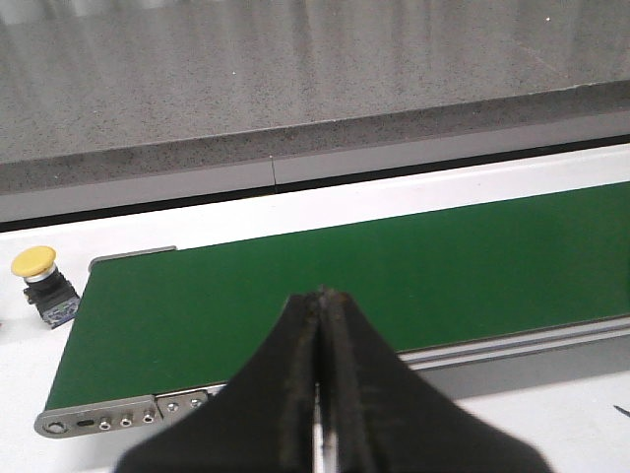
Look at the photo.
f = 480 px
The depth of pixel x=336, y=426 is 0.08 meters.
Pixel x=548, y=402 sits 0.37 meters from the camera.
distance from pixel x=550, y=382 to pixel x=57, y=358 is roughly 0.43 meters
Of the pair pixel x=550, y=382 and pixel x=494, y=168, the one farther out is pixel x=494, y=168.
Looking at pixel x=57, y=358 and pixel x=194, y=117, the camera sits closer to pixel x=57, y=358.
